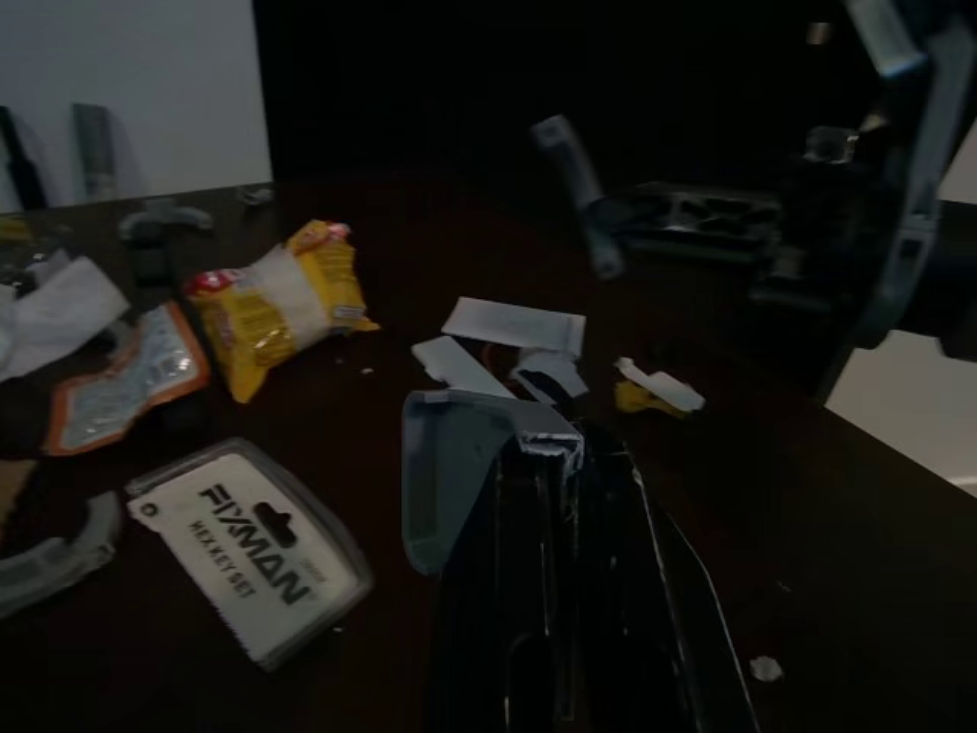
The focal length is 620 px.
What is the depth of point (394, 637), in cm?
22.4
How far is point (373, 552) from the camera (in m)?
0.26
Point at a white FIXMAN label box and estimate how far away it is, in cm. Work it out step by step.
Pixel: (252, 550)
Edge pixels: (196, 584), (307, 492)
Apparent size = √((307 − 196)² + (584 − 492)²) = 144 px
Real size ≈ 5.7 cm
Distance from the camera = focal length × real size ÷ apparent size = 620 × 5.7 ÷ 144 = 24.5 cm
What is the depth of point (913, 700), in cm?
22.1
